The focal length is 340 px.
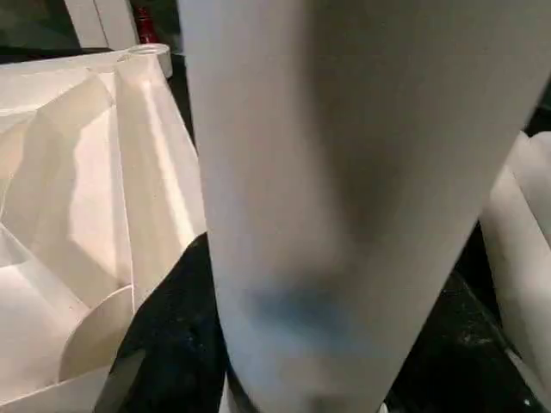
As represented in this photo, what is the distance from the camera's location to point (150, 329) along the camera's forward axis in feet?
0.21

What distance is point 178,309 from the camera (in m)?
0.07

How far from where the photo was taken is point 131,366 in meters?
0.06

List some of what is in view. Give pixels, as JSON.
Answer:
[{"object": "upright leg", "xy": [344, 172]}]

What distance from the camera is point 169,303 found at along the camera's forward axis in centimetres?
7.1

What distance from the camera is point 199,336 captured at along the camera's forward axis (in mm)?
68
